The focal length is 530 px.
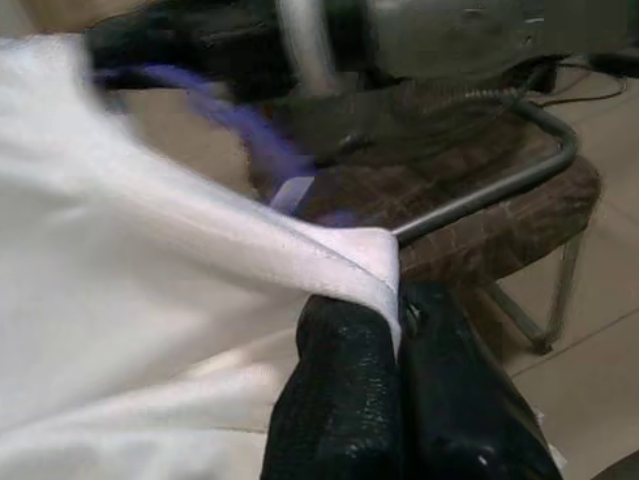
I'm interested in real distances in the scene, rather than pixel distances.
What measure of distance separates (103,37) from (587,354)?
3.191 feet

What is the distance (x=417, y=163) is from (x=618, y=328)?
550 mm

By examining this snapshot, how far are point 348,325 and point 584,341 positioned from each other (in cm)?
105.2

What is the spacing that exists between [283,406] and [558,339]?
104.9 centimetres

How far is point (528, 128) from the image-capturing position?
0.798 meters

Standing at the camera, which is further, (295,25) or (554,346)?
(554,346)

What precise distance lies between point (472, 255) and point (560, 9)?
523 mm

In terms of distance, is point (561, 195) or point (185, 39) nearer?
point (185, 39)

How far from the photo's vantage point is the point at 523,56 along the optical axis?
0.219 metres

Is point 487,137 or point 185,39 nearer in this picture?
point 185,39

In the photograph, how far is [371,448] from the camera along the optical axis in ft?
0.186

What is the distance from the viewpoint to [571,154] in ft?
2.405

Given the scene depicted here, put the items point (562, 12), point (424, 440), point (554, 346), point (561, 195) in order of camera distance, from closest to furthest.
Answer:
1. point (424, 440)
2. point (562, 12)
3. point (561, 195)
4. point (554, 346)

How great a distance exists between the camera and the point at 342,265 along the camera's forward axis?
88 mm

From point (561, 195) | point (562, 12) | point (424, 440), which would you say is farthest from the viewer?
point (561, 195)

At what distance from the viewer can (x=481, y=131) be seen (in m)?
0.802

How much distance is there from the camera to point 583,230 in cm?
78.4

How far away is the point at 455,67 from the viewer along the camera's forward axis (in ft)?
0.749

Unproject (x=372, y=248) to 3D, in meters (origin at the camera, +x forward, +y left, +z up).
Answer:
(0.094, -0.009, -0.002)

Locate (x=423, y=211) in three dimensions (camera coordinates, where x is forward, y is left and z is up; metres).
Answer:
(0.704, -0.137, 0.036)

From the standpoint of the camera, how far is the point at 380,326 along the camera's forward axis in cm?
7.3

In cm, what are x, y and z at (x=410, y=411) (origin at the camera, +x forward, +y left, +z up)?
(6.5, -1.1, -2.1)
